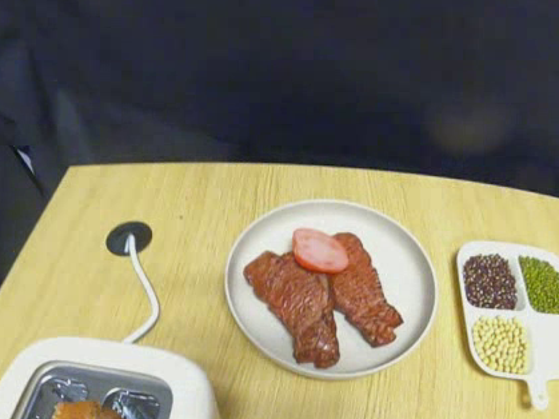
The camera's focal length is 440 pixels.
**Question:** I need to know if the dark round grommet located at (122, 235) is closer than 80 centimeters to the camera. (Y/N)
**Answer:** Y

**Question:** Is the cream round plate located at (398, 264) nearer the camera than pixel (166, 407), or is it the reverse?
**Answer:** pixel (166, 407)

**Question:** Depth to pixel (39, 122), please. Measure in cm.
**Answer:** 74.8 centimeters

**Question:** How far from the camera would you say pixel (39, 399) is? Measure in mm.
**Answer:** 171 millimeters

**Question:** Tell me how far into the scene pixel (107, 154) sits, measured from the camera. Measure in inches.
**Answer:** 31.9 inches

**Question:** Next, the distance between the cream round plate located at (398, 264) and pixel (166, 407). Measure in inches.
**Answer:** 12.4 inches

